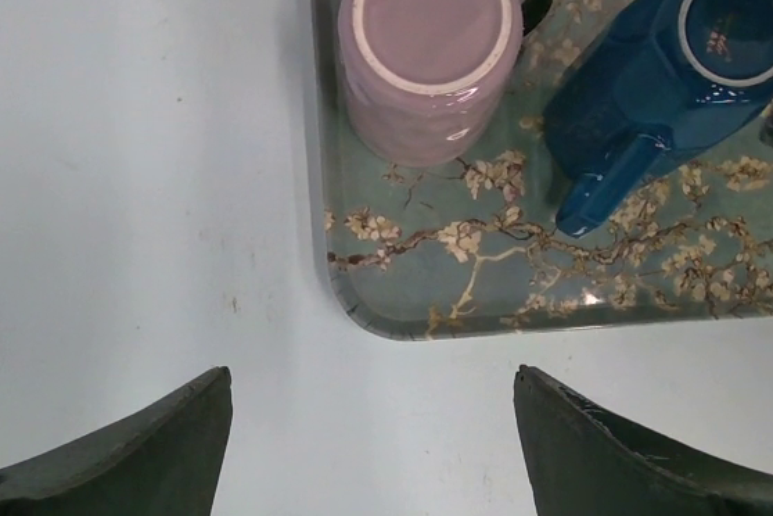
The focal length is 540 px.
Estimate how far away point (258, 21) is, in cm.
32.6
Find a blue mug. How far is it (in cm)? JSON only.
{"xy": [696, 57], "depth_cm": 21.2}
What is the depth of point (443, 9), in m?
0.24
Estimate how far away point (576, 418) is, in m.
0.10
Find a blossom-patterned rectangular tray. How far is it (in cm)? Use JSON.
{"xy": [452, 248], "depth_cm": 32.4}
